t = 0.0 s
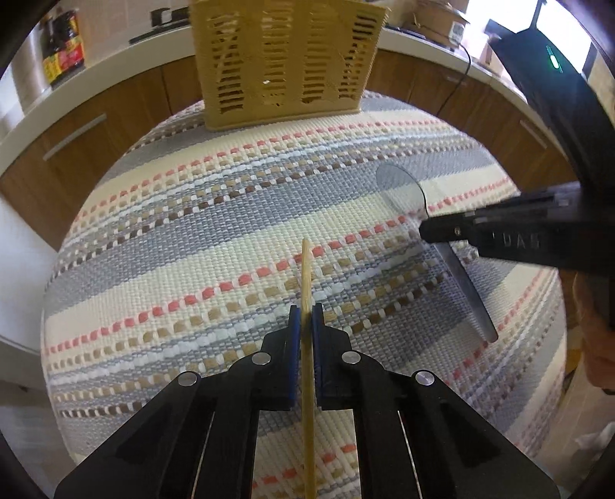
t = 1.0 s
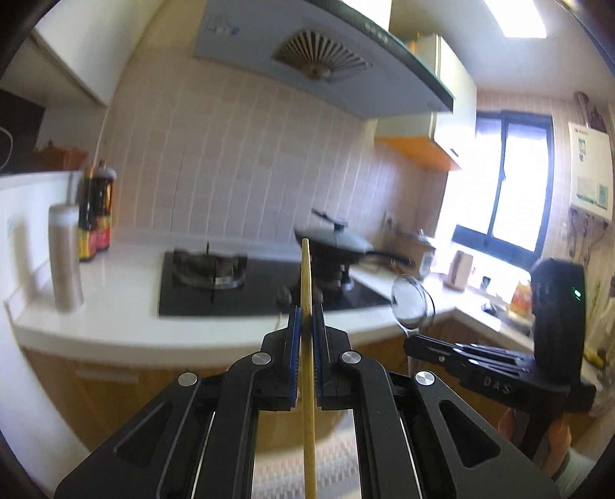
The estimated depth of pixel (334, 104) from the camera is 95.3 cm.
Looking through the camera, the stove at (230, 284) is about 61.9 cm away.
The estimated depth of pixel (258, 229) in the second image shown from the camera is 98.6 cm.
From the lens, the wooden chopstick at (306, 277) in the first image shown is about 14.6 cm away.
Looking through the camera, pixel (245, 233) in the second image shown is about 96.2 cm away.
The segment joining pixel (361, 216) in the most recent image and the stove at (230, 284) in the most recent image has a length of 86.0 cm.
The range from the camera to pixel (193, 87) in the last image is 64.7 cm.
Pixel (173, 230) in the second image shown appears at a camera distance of 80.3 cm.
